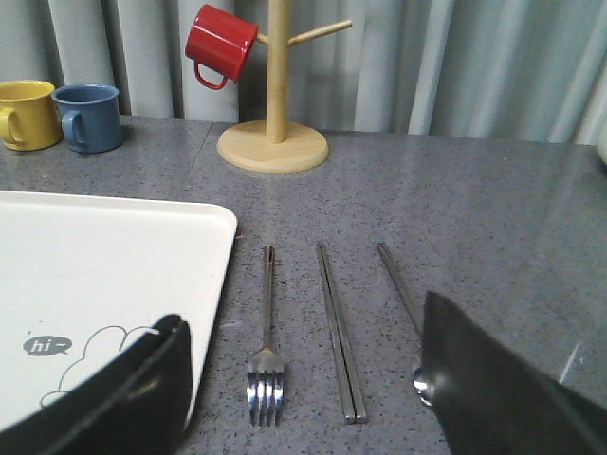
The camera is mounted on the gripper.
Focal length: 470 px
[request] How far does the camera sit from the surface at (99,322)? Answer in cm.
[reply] 35.0cm, roughly.
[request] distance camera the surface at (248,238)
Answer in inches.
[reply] Roughly 17.9in from the viewpoint.
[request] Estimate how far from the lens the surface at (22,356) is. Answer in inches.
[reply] Maybe 12.6in.
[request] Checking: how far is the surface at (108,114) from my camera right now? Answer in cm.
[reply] Roughly 57.5cm from the viewpoint.
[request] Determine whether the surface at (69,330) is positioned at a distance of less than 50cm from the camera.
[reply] yes
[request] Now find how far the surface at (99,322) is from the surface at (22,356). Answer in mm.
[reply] About 52mm.
